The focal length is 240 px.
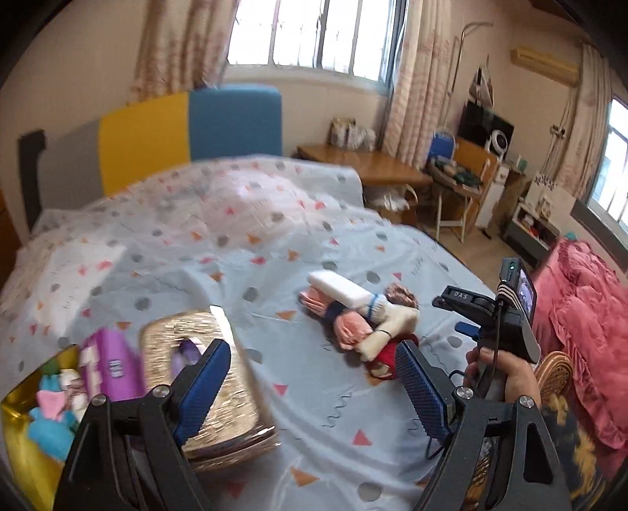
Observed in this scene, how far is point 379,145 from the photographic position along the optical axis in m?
1.351

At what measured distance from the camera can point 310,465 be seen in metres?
0.226

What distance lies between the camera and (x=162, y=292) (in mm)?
391

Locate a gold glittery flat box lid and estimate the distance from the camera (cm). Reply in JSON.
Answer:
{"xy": [237, 399], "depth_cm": 19.5}

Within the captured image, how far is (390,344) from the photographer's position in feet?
1.084

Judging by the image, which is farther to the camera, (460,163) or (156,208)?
(460,163)

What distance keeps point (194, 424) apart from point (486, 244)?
2.420 metres

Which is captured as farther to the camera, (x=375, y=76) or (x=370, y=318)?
(x=375, y=76)

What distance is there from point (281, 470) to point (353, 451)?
9.2 cm

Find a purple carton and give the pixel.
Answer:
(112, 366)

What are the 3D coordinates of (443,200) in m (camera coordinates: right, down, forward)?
(1.138, -0.637, 1.792)

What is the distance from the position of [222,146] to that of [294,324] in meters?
0.755

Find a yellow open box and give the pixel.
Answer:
(16, 417)

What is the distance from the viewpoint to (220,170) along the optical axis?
69.3cm

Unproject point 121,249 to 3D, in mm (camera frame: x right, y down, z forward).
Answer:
(-467, -61, 454)

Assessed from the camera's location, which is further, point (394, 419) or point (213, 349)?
point (394, 419)

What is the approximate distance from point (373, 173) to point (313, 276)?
750 millimetres

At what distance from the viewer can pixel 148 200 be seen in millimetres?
654

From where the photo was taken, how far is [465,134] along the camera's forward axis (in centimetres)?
157.7

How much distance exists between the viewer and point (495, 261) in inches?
63.29
